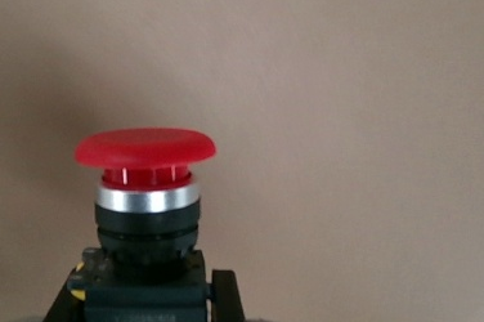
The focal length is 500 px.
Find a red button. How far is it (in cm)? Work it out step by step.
Position in the image: (147, 160)
Opposite edges: (76, 159), (206, 159)
Size in the image = 206 - 76 = 130 px
Physical size: about 3.7 cm
Depth = focal length * physical size / size in the image = 500 * 3.7 / 130 = 14.2 cm
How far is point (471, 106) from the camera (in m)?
0.336
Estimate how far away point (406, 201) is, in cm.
34.3
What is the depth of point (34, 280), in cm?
33.3
